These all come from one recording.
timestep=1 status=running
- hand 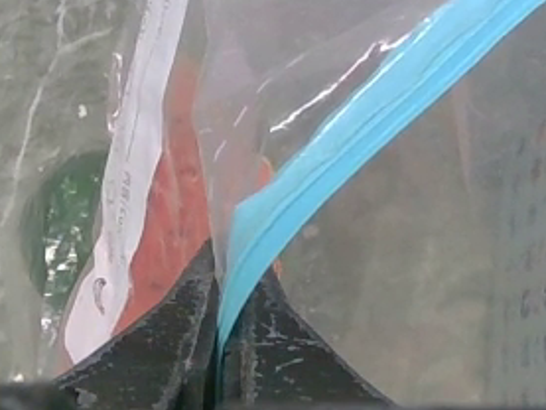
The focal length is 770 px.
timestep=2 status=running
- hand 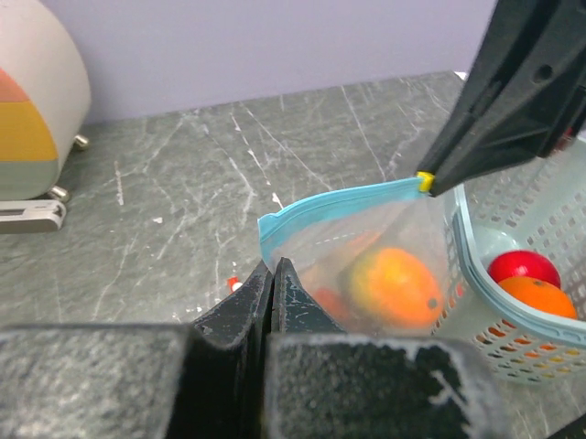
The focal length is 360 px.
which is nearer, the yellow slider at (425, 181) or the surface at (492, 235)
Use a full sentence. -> Of the yellow slider at (425, 181) and the surface at (492, 235), the lower depth value goes to the yellow slider at (425, 181).
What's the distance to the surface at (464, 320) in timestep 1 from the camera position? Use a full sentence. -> In camera coordinates, the surface at (464, 320) in timestep 1 has a depth of 0.393 m.
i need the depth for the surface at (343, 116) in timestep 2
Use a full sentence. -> The range from the camera to the surface at (343, 116) in timestep 2 is 0.735 m.
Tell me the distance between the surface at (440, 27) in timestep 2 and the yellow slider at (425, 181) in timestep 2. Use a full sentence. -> As the crow flies, the surface at (440, 27) in timestep 2 to the yellow slider at (425, 181) in timestep 2 is 0.767 m.
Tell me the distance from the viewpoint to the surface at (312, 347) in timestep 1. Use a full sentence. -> The scene depth at the surface at (312, 347) in timestep 1 is 0.095 m.
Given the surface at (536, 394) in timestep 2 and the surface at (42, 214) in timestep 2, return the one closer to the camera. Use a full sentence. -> From the camera's viewpoint, the closer of the surface at (536, 394) in timestep 2 and the surface at (42, 214) in timestep 2 is the surface at (536, 394) in timestep 2.
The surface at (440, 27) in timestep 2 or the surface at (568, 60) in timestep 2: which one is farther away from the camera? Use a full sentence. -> Between the surface at (440, 27) in timestep 2 and the surface at (568, 60) in timestep 2, the greater distance from the camera belongs to the surface at (440, 27) in timestep 2.
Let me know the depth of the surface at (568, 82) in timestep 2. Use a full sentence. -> By my estimate, the surface at (568, 82) in timestep 2 is 0.191 m from the camera.
